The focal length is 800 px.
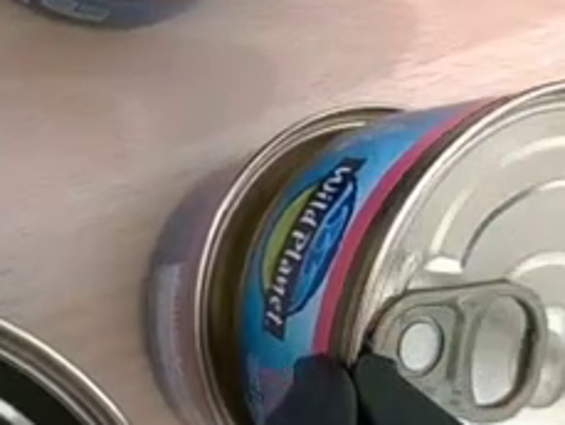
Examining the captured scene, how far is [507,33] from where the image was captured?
24.2cm

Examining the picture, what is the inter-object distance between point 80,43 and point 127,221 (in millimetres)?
42

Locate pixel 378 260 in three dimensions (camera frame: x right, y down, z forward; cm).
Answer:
(1.3, 0.7, 11.2)

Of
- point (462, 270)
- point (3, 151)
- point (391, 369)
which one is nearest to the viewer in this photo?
point (391, 369)

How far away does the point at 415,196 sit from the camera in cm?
11.4

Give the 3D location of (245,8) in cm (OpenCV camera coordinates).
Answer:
(-0.9, -5.1, 20.4)

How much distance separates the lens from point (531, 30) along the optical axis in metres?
0.25

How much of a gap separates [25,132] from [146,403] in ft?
0.22

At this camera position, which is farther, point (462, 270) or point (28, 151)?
point (28, 151)

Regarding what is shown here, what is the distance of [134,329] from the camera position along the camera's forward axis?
0.600 ft

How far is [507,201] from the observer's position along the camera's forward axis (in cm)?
12.4

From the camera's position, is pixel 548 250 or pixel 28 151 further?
pixel 28 151

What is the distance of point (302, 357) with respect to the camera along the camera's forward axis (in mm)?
117

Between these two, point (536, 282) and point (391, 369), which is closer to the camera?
point (391, 369)

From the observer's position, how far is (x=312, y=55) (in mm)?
211

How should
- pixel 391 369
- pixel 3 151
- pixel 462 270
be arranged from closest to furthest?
1. pixel 391 369
2. pixel 462 270
3. pixel 3 151

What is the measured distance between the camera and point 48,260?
176mm

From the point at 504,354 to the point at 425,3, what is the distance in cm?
13.1

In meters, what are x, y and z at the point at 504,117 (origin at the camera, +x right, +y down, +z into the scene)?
(0.033, -0.014, 0.119)

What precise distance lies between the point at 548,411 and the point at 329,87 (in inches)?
4.27

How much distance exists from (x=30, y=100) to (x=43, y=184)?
19mm

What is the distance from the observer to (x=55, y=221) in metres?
0.18

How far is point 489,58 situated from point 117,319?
0.13 meters
